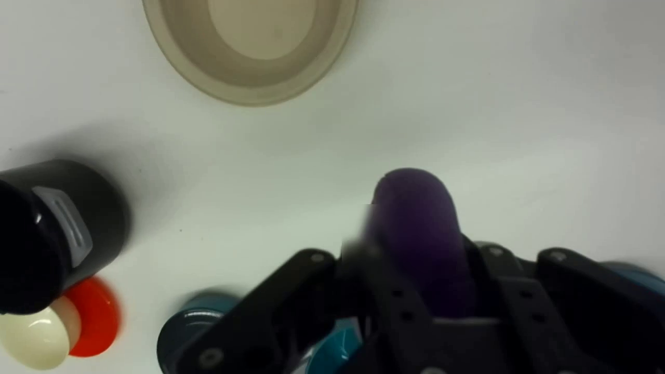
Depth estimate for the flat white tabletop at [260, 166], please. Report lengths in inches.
13.3 in
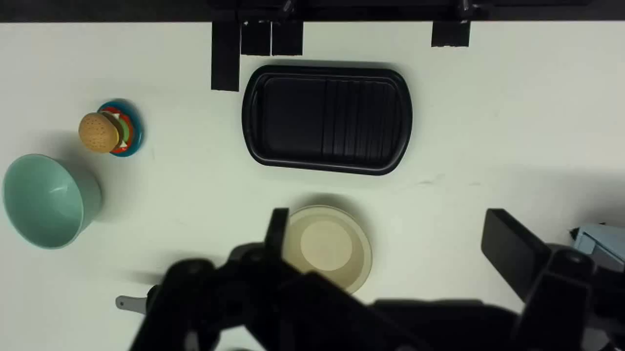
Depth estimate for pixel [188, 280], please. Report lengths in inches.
4.0 in
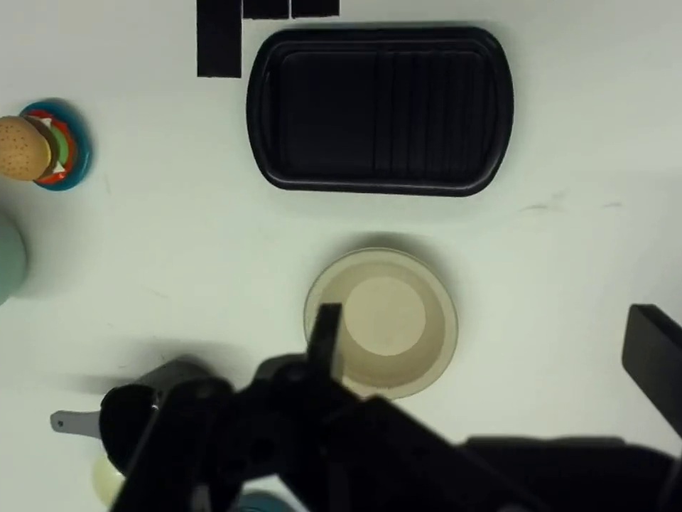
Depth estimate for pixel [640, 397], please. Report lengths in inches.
20.0 in
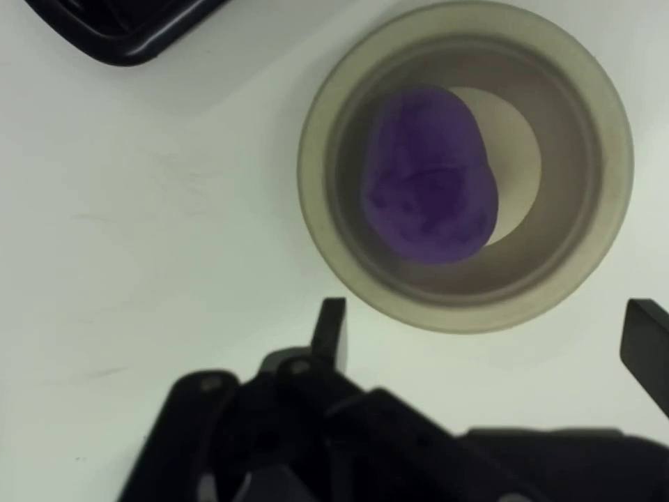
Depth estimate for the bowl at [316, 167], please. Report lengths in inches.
9.9 in
